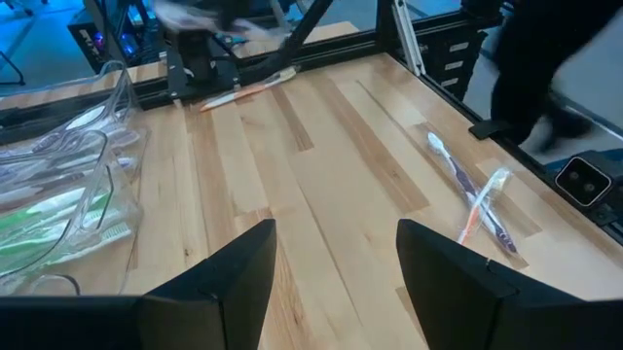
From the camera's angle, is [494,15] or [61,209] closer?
[61,209]

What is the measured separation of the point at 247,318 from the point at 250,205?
0.32 metres

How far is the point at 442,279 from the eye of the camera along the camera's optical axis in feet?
0.25

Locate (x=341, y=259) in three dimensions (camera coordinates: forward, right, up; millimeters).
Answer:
(329, 29, -85)

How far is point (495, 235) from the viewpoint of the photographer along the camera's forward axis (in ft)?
1.09

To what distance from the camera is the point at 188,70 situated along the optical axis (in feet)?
1.81

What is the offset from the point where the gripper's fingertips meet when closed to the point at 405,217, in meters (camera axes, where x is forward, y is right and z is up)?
(0.250, 0.095, -0.026)

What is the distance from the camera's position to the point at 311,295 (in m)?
0.30

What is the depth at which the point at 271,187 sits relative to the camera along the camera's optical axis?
0.41m

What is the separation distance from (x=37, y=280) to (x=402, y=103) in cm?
52.4

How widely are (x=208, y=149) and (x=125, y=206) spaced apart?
143 millimetres

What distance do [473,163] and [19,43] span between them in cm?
429.7

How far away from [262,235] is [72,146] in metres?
0.48

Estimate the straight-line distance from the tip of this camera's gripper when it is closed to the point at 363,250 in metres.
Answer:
0.23

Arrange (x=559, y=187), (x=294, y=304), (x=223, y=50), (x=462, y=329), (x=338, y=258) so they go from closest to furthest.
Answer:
(x=462, y=329), (x=294, y=304), (x=338, y=258), (x=559, y=187), (x=223, y=50)

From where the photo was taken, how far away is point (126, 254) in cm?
35.1

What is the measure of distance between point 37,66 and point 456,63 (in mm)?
3433

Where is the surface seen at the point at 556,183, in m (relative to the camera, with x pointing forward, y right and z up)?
(0.359, 0.280, -0.006)

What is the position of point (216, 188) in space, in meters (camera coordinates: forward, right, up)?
(0.412, -0.126, -0.013)

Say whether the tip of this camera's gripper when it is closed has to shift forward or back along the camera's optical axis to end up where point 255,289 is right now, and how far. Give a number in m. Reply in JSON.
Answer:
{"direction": "back", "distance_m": 0.033}

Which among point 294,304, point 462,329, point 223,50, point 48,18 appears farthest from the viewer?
point 48,18

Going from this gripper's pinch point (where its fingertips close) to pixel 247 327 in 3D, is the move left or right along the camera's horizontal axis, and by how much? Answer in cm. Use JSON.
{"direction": "left", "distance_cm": 2.5}

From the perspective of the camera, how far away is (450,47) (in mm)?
673

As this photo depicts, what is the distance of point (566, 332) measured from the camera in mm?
45

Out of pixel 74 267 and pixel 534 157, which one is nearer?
pixel 74 267

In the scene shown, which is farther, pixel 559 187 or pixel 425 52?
pixel 425 52

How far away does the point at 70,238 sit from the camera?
0.34 meters
